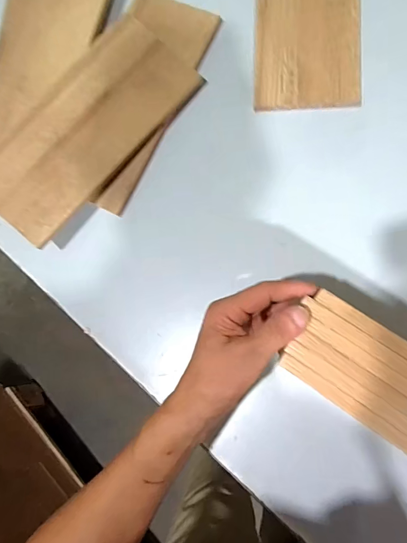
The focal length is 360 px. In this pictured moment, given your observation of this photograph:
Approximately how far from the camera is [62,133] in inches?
18.73

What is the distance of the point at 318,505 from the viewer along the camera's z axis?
37.8 centimetres

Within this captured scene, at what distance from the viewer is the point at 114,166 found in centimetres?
47.7

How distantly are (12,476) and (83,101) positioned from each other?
101.6 centimetres

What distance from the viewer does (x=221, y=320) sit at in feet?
0.952

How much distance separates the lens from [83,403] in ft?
4.521

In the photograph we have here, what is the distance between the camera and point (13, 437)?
1.072 m

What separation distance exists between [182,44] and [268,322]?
1.331ft

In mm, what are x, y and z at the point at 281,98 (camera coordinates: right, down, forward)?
(100, -218, 453)

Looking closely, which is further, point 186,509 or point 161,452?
point 186,509

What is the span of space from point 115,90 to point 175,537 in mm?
679

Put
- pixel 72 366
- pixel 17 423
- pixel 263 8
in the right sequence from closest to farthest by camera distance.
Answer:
pixel 263 8
pixel 17 423
pixel 72 366

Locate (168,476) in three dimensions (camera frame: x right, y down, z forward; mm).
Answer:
(-29, 174, 303)

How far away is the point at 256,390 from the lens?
40.1 centimetres

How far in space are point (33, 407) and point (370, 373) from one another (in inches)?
52.81

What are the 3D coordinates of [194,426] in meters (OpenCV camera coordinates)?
(-0.006, 0.124, 0.284)

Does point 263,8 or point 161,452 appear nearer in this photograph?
point 161,452

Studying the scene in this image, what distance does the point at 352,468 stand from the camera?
37.3 centimetres

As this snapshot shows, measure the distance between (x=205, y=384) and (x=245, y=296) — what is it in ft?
0.253

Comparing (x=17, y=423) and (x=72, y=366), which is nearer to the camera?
(x=17, y=423)

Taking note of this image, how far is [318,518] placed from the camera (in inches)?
14.85

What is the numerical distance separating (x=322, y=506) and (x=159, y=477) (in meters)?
0.204

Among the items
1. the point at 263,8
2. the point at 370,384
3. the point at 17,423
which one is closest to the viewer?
the point at 370,384
